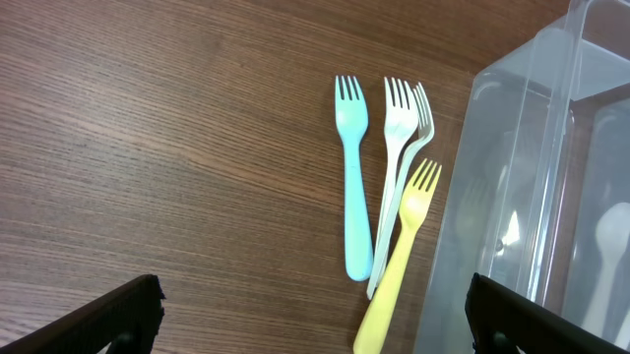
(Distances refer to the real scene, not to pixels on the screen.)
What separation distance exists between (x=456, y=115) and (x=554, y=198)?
123mm

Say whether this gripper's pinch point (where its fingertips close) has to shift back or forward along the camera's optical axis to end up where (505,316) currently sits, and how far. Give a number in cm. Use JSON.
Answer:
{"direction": "back", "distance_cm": 1.9}

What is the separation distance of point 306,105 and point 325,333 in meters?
0.17

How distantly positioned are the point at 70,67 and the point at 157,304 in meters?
0.20

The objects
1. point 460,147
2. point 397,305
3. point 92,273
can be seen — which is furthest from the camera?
point 460,147

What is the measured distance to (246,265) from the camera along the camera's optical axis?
0.23 meters

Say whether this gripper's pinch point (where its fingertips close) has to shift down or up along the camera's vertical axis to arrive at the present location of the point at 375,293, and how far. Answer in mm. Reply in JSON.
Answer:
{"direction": "down", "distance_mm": 54}

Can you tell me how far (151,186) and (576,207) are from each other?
1.199 ft

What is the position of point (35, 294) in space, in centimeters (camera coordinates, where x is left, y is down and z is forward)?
(17.5, 7.3, 19.8)

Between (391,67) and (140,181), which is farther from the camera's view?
(391,67)

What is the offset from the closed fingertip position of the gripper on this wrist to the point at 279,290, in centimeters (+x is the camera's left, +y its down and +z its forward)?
(2.6, 4.8, 13.5)

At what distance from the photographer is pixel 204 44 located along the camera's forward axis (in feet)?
0.77

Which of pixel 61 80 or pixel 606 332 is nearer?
pixel 61 80

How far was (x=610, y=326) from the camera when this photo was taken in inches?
11.52

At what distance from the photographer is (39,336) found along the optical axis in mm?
60

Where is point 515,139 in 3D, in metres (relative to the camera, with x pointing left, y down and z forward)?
(-0.179, -0.035, 0.285)

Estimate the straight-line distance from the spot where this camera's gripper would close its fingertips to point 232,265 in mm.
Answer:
145

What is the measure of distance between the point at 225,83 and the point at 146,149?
0.240 feet

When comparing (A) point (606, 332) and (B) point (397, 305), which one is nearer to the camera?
(B) point (397, 305)

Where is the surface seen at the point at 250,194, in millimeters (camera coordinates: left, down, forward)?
(47, 12, 232)

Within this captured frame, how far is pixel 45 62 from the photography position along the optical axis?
0.21m

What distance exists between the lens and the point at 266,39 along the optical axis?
244 millimetres

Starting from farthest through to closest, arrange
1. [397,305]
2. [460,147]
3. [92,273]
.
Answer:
[460,147]
[397,305]
[92,273]

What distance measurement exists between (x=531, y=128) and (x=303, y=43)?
22.0 centimetres

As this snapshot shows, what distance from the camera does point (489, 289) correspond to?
0.08 meters

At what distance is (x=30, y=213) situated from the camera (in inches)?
7.90

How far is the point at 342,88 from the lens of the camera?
249 mm
